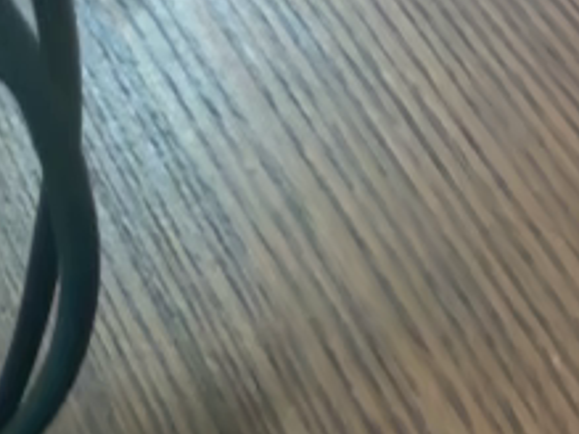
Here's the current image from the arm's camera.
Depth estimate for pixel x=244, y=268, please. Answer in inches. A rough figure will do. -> about 5 in
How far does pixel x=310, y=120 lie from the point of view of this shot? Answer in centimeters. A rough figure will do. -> about 13 cm
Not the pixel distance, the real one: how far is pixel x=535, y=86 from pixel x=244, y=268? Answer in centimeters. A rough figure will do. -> about 5 cm
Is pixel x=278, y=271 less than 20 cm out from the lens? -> yes
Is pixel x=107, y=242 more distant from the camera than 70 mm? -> yes
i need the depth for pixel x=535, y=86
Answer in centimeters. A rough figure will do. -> about 13 cm
